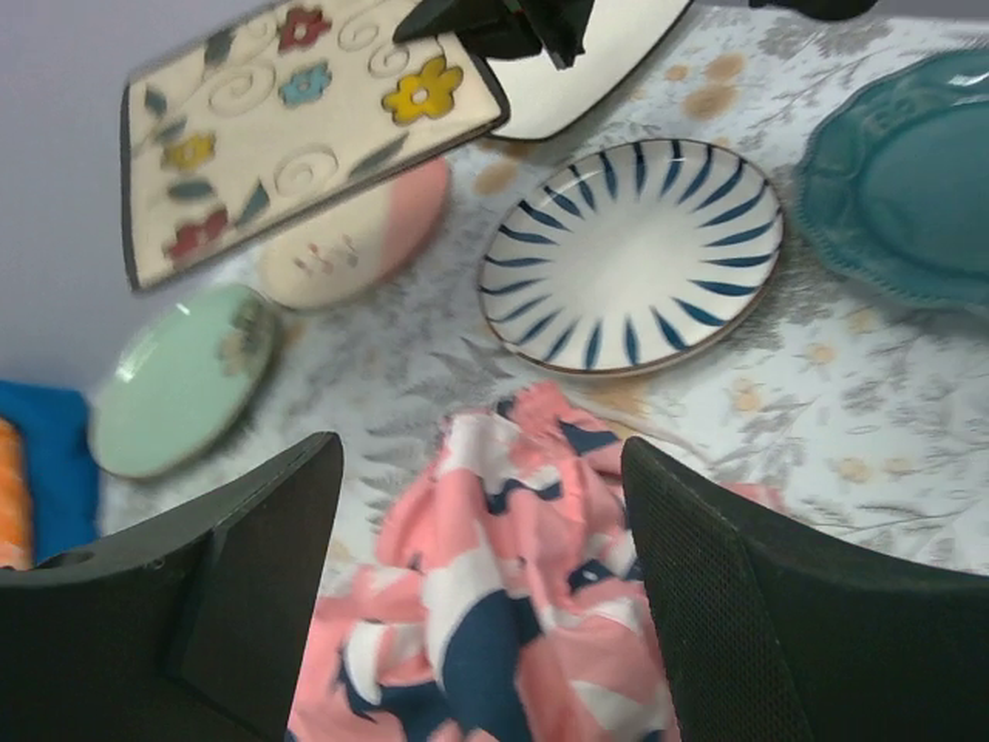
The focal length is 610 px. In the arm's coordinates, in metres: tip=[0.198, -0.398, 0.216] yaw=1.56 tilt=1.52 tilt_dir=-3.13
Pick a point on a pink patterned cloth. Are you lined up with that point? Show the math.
Pink patterned cloth: at (499, 625)
Spot straight below the gripper: (596, 597)
Gap right in the picture ≈ -0.031 m
Gap up in the picture ≈ -0.015 m
Picture right, in the arm's axes = (cos(yaw), sin(yaw)) = (cos(1.56), sin(1.56)) = (0.011, 1.000)
Picture up, in the arm's axes = (-sin(yaw), cos(yaw)) = (-1.000, 0.011)
Move = gap right × picture right + gap up × picture up = -0.031 × (0.011, 1.000) + (-0.015) × (-1.000, 0.011) = (0.015, -0.031) m
Goal = tip + move = (0.198, -0.398) + (0.015, -0.031) = (0.213, -0.429) m
Distance to move = √(0.015² + (-0.031)²) = 0.034 m
Lined up (within 0.02 m)? 0.034 ≥ 0.02, so no
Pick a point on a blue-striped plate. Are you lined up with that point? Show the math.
Blue-striped plate: at (640, 254)
Spot straight below the gripper: (596, 597)
Gap right in the picture ≈ 0.043 m
Gap up in the picture ≈ 0.236 m
Picture right, in the arm's axes = (cos(yaw), sin(yaw)) = (cos(1.56), sin(1.56)) = (0.011, 1.000)
Picture up, in the arm's axes = (-sin(yaw), cos(yaw)) = (-1.000, 0.011)
Move = gap right × picture right + gap up × picture up = 0.043 × (0.011, 1.000) + 0.236 × (-1.000, 0.011) = (-0.236, 0.046) m
Goal = tip + move = (0.198, -0.398) + (-0.236, 0.046) = (-0.038, -0.352) m
Distance to move = √((-0.236)² + 0.046²) = 0.240 m
Lined up (within 0.02 m)? 0.240 ≥ 0.02, so no
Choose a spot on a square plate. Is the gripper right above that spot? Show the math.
Square plate: at (297, 107)
Spot straight below the gripper: (596, 597)
Gap right in the picture ≈ -0.113 m
Gap up in the picture ≈ 0.241 m
Picture right, in the arm's axes = (cos(yaw), sin(yaw)) = (cos(1.56), sin(1.56)) = (0.011, 1.000)
Picture up, in the arm's axes = (-sin(yaw), cos(yaw)) = (-1.000, 0.011)
Move = gap right × picture right + gap up × picture up = -0.113 × (0.011, 1.000) + 0.241 × (-1.000, 0.011) = (-0.242, -0.110) m
Goal = tip + move = (0.198, -0.398) + (-0.242, -0.110) = (-0.044, -0.508) m
Distance to move = √((-0.242)² + (-0.110)²) = 0.266 m
Lined up (within 0.02 m)? 0.266 ≥ 0.02, so no
